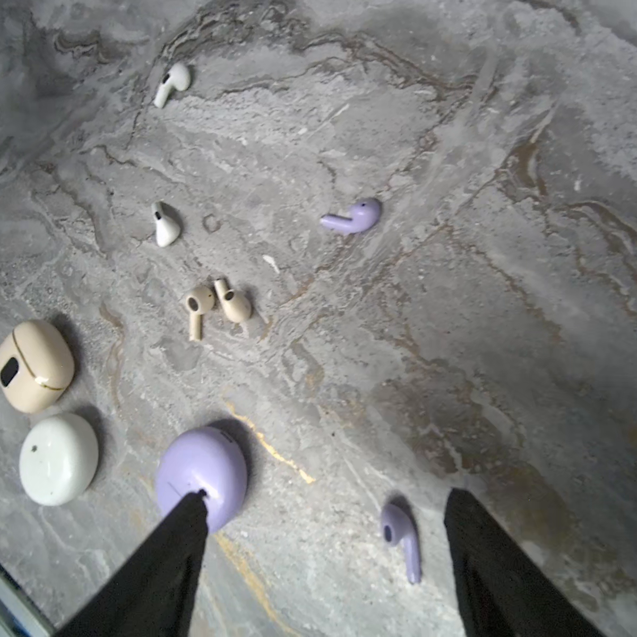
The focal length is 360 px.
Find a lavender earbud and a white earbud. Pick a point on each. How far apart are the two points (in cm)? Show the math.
Lavender earbud: at (395, 523), depth: about 15.8 cm
White earbud: at (176, 80), depth: about 24.2 cm
Offset in the image plane: about 27.0 cm
Depth offset = 24.2 - 15.8 = 8.4 cm
Total distance = sqrt(offset in the image plane^2 + depth offset^2) = sqrt(27.0^2 + 8.4^2) = 28.3 cm
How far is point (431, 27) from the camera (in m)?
0.20
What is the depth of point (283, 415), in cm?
19.4
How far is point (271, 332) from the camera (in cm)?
20.3
